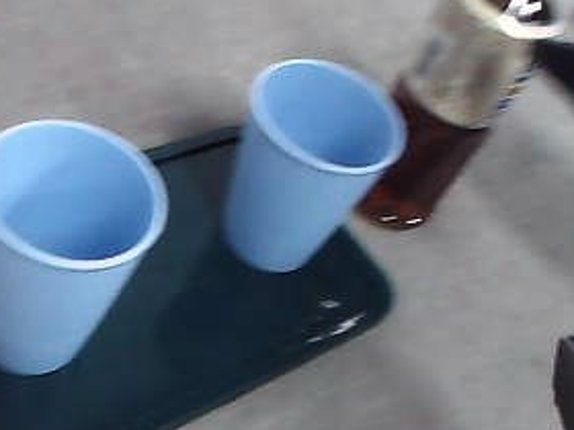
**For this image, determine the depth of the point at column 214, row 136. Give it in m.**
approximately 0.604 m

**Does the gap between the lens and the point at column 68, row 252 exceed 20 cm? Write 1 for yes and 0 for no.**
1

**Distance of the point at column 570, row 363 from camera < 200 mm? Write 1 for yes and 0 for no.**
1

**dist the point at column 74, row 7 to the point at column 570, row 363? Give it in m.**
approximately 0.581 m

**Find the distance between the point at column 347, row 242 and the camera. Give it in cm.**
approximately 58.6 cm

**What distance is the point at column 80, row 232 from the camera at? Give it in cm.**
approximately 44.6 cm

